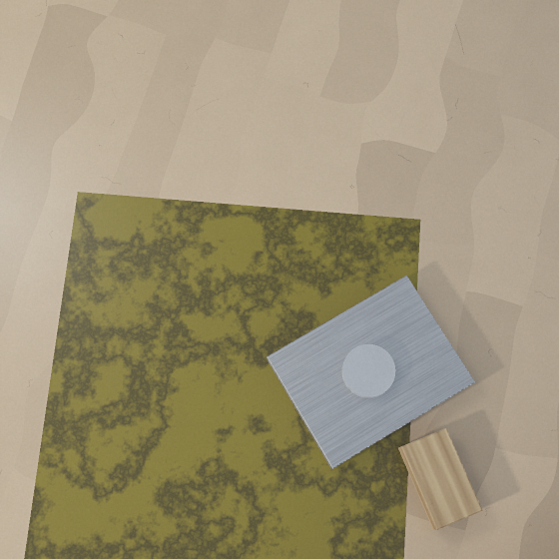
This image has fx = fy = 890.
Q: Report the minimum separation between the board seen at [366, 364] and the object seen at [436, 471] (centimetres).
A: 1.0
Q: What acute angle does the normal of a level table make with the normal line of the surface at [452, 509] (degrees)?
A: 0
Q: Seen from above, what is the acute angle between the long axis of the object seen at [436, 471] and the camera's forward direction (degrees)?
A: 22
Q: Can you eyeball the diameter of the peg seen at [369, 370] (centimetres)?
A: 3.5
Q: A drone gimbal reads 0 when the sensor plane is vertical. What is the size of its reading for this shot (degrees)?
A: 76
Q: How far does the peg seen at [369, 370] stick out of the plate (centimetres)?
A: 0.7
